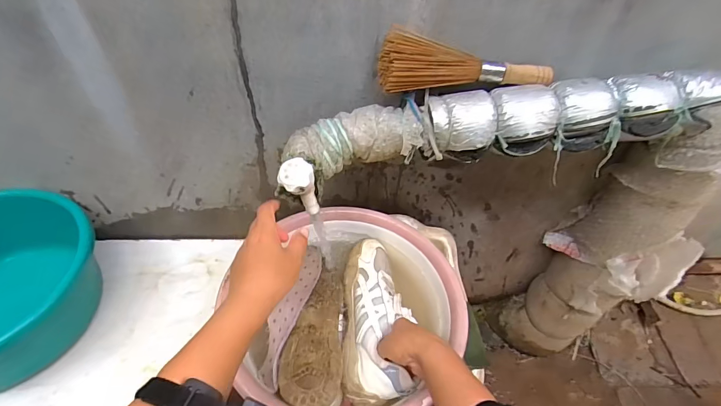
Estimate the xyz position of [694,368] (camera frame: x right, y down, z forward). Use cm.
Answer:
(96.3, 47.7, 109.1)

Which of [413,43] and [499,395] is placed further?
[499,395]

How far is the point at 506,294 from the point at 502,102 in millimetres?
740

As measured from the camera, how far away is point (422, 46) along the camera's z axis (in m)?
0.489

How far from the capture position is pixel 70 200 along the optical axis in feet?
2.298

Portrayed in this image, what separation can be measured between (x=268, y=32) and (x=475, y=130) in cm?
30.9

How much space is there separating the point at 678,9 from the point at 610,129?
17.5 centimetres

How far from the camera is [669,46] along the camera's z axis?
0.546 m

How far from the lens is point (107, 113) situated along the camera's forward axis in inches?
23.31

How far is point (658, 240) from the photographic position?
0.664 metres

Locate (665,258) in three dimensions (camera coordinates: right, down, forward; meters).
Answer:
(0.617, 0.111, 0.766)

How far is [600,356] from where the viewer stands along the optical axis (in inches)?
42.89

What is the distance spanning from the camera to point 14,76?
0.542 m

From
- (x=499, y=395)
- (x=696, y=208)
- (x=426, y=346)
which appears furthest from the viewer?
(x=499, y=395)

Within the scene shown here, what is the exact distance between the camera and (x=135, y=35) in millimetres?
503

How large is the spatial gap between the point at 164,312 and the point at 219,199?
0.755 feet

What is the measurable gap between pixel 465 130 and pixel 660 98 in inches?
10.31

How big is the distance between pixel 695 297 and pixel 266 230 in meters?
1.426

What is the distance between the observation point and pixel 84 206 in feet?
2.399

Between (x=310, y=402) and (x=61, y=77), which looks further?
(x=61, y=77)

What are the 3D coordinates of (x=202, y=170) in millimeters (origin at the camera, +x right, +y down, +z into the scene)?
(-286, -59, 688)

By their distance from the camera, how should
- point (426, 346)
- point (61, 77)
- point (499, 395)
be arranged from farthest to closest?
point (499, 395), point (61, 77), point (426, 346)

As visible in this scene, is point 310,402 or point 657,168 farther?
point 657,168
